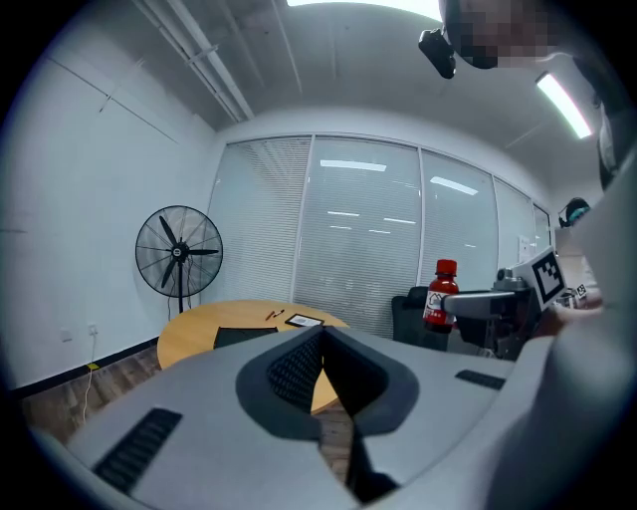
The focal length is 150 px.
[request] Any idea how far point (316, 167) is from the bottle at (440, 296)?
[reply] Close to 1.45 m.
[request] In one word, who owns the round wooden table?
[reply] Unknown
[request] depth from camera for point (348, 225)
[reply] 1.26 m, roughly.
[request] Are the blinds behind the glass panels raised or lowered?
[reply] Lowered
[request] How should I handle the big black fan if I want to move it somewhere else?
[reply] Switch it off and unplug it first, then carry it by its stand and keep your fingers out of the cage.
